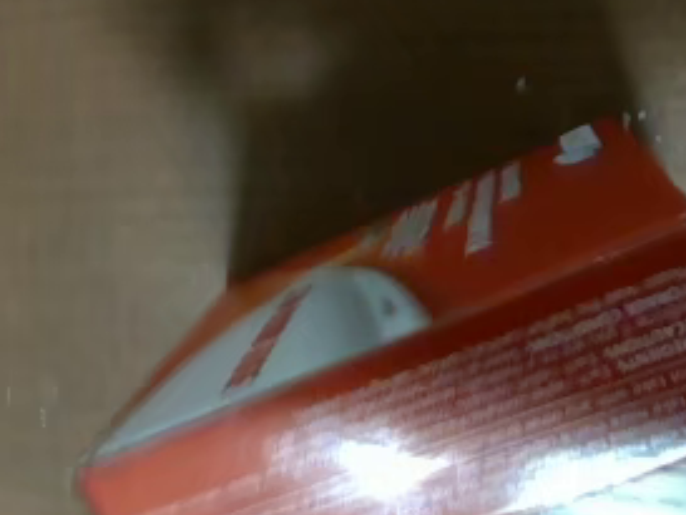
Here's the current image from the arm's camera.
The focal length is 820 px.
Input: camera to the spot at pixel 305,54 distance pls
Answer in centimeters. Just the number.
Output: 15.7
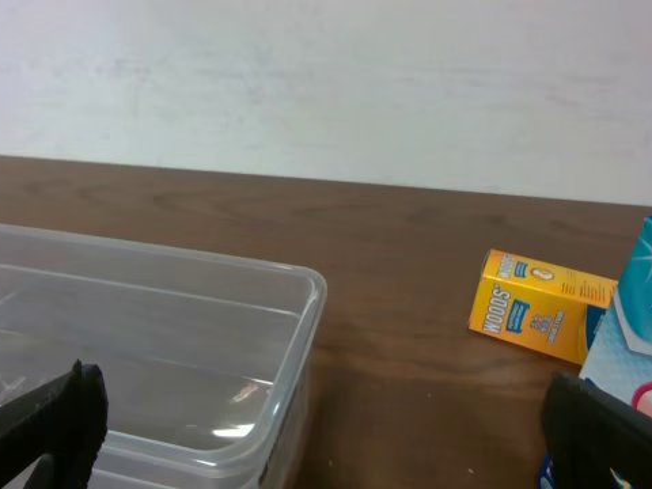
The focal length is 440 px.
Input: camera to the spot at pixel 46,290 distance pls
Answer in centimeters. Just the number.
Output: 31.3
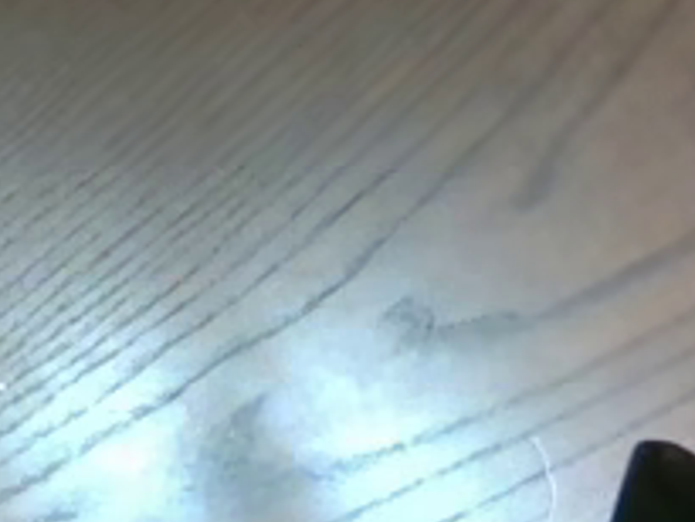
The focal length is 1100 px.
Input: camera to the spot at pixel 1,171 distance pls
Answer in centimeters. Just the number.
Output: 30.8
